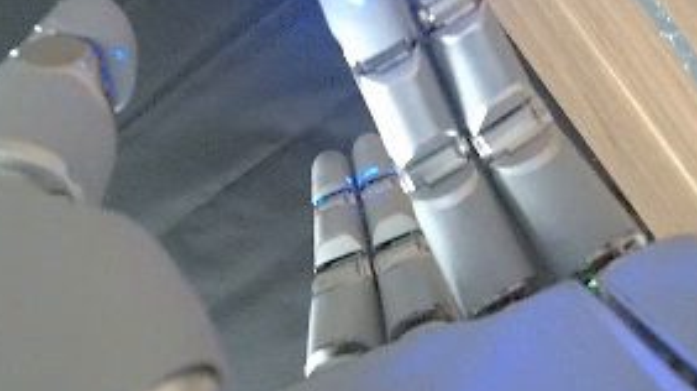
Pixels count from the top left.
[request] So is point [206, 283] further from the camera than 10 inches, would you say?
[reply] yes
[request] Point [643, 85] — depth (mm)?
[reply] 311 millimeters
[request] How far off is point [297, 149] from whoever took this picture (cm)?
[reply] 53.1 centimeters
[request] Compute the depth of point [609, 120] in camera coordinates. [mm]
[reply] 406 millimeters
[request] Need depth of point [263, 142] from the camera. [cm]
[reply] 53.6 centimeters
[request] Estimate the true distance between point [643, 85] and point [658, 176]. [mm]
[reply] 104 millimeters
